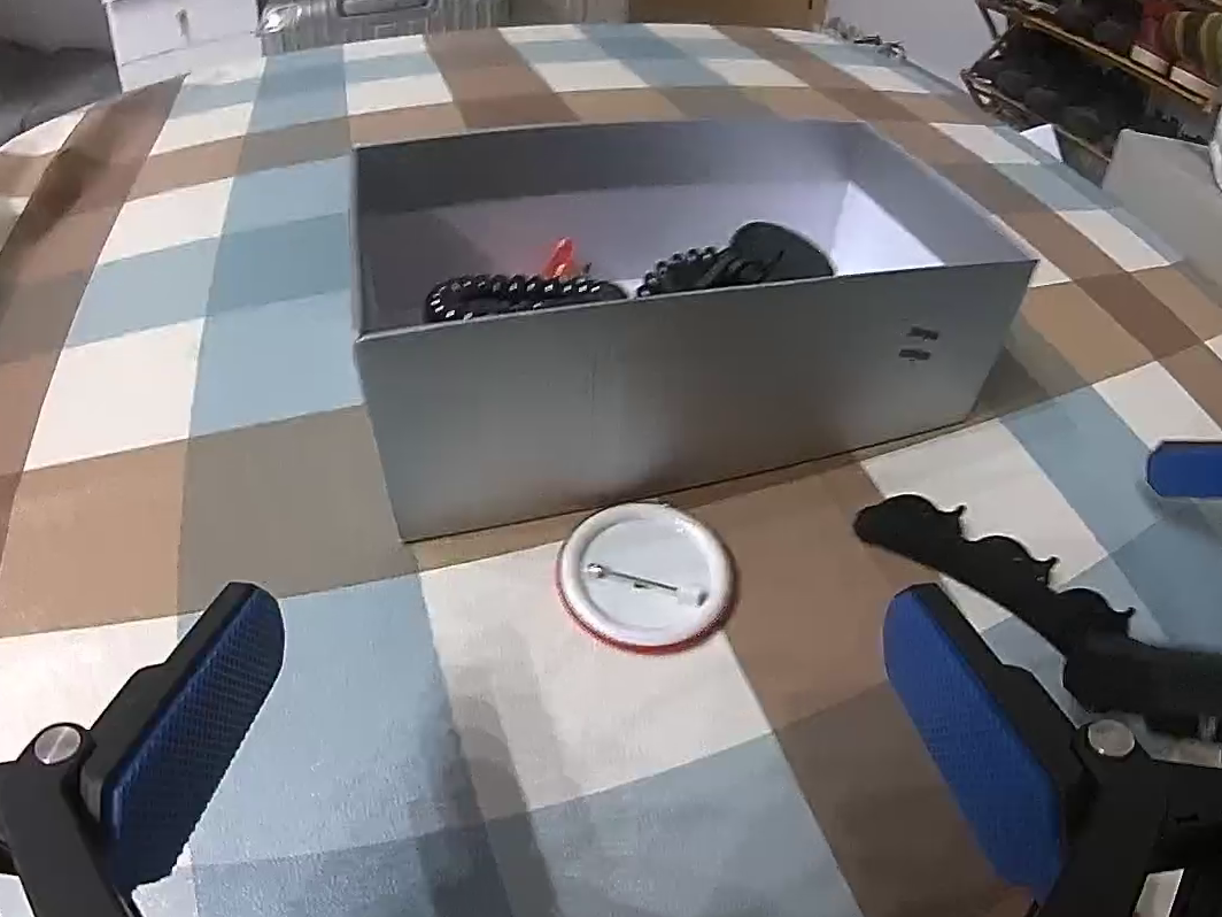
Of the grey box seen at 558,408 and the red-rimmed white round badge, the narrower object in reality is the red-rimmed white round badge.
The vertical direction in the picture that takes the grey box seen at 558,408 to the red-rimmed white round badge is down.
